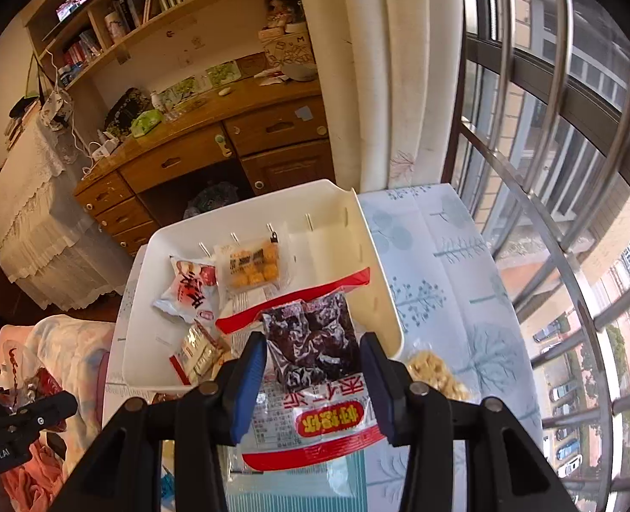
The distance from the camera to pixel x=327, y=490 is 16.8 cm.
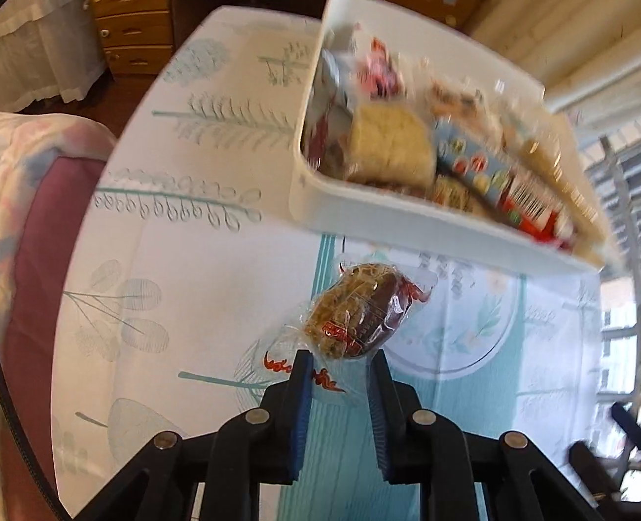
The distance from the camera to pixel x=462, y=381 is 23.0 cm.
